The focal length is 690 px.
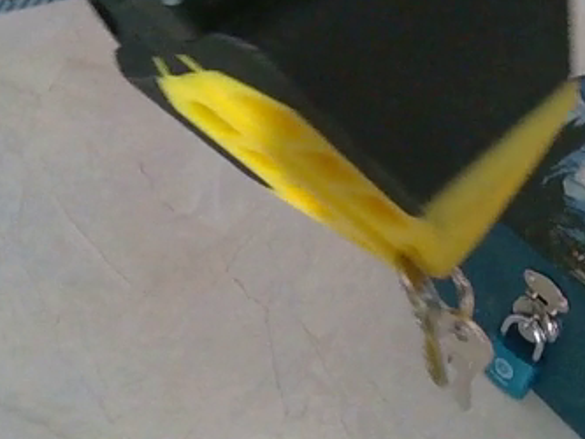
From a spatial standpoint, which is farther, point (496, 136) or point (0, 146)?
point (0, 146)

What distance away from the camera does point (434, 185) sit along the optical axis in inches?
3.79

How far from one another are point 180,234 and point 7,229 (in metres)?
0.098

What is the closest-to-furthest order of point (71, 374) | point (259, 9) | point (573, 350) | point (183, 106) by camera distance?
point (259, 9), point (183, 106), point (573, 350), point (71, 374)

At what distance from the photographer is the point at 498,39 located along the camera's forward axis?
97 mm

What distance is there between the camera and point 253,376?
1.059 ft

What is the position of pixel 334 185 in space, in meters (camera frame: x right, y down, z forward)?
(0.007, -0.005, 0.108)

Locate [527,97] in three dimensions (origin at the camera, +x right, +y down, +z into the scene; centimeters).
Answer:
(3.5, -1.8, 10.2)

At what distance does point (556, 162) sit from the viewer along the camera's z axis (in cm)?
31.6

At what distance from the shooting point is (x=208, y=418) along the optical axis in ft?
1.008

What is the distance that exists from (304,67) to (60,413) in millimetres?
272

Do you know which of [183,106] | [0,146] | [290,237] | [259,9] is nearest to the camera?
[259,9]

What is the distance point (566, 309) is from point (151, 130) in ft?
0.937

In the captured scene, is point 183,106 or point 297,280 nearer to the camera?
point 183,106

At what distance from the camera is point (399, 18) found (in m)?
0.087

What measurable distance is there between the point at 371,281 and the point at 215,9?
11.45 inches

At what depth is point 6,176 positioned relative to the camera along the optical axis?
0.420 m

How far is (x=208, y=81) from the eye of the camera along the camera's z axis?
9.7 cm

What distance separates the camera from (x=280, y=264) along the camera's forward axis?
0.372m

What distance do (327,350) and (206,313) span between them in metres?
0.064

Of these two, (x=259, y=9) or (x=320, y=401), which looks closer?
(x=259, y=9)

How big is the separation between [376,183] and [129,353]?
26.3cm

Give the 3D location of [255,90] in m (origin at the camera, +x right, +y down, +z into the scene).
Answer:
(-0.005, -0.017, 0.089)
